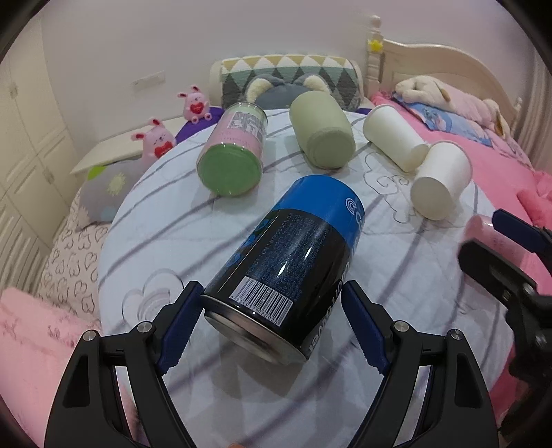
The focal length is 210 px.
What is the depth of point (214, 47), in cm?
78.3
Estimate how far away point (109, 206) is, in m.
0.758
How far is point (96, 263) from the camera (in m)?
0.655
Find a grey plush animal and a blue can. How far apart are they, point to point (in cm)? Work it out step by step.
Grey plush animal: pixel (269, 92), depth ≈ 74.3 cm
Blue can: pixel (273, 296), depth ≈ 8.4 cm
Offset across the image ≈ 57.3 cm
Depth offset = 74.3 − 8.4 = 65.9 cm
Distance = √(offset across the image² + depth offset²) = √(57.3² + 65.9²) = 87.3 cm
